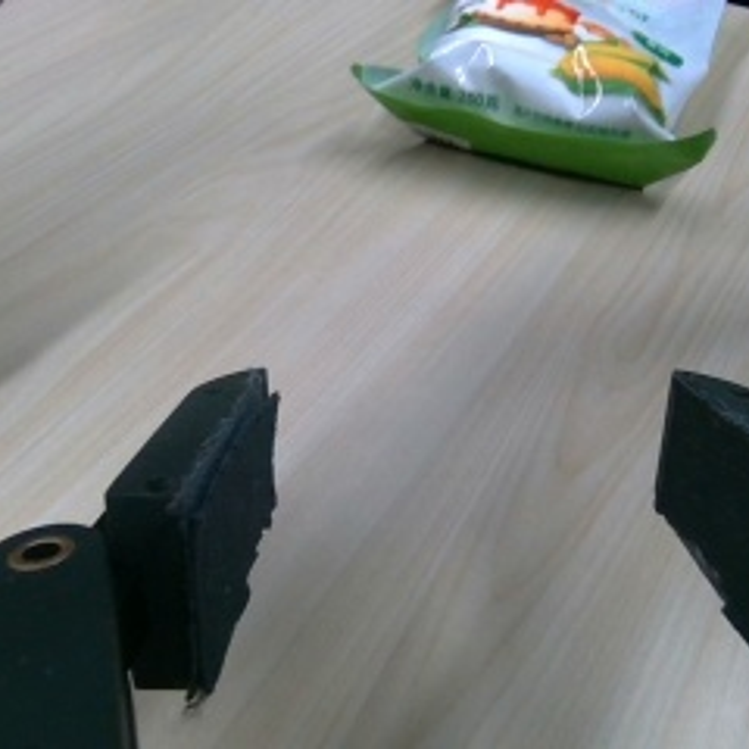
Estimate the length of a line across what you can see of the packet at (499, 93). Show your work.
Real size ≈ 12.8 cm
Edges: (372, 93), (688, 93)
Size in pixels = 688 - 372 = 316 px
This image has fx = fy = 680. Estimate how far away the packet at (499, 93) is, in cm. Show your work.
Distance = focal length × real size / size in pixels = 680 × 12.8 / 316 = 27.5 cm
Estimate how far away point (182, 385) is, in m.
0.220
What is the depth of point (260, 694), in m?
0.161
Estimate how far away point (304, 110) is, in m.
0.326
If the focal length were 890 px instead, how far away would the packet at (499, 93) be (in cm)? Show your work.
Distance = focal length × real size / size in pixels = 890 × 12.8 / 316 = 36.1 cm
